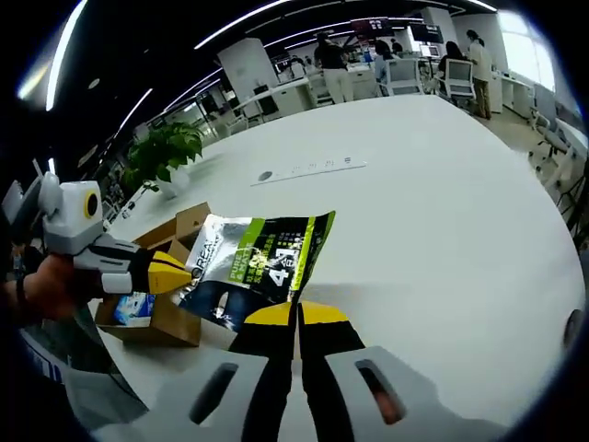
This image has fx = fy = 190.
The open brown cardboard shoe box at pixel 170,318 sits 194 millimetres from the camera.
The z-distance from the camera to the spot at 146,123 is 4169 millimetres.
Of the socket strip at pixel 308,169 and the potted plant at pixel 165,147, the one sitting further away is the potted plant.
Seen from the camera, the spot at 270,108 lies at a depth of 4159 millimetres.
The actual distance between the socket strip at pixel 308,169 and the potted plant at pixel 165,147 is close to 526 millimetres.
